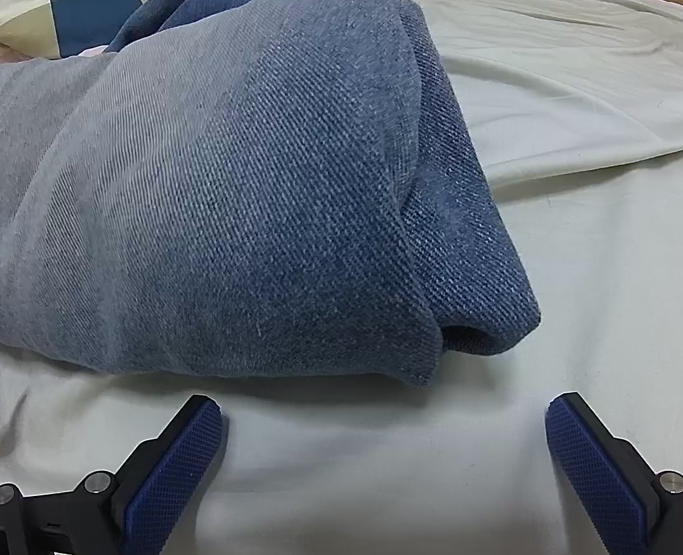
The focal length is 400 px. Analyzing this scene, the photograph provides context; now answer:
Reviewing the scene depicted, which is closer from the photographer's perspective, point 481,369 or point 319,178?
point 319,178

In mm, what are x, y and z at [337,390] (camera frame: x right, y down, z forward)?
(-2, 34, 115)

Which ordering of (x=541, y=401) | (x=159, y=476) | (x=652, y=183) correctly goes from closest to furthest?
(x=159, y=476) → (x=541, y=401) → (x=652, y=183)

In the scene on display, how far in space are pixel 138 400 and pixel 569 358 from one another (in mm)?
145

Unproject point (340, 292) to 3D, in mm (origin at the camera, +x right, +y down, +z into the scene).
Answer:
(0, 3, 79)

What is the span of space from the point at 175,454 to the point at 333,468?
0.04 m

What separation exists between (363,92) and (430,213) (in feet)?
0.10

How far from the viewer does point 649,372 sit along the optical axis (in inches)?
3.80

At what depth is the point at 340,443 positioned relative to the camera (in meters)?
0.10

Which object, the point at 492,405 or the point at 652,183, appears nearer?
the point at 492,405

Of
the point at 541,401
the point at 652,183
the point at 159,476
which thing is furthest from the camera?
the point at 652,183

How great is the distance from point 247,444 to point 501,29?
42.4cm

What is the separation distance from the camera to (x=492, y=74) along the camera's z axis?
0.24m

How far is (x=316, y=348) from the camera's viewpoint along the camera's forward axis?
3.48 inches

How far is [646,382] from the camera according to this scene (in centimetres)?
9.5

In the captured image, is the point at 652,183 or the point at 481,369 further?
the point at 652,183

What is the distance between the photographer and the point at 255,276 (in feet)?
0.27

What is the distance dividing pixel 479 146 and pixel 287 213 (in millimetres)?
132

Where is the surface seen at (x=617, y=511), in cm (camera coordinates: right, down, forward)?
(5.5, 4.8, 5.5)

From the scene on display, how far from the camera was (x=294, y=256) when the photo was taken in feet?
0.26

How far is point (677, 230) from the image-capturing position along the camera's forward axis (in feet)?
0.43

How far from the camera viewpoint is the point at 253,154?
0.276ft

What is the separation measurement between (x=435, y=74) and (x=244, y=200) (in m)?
0.06
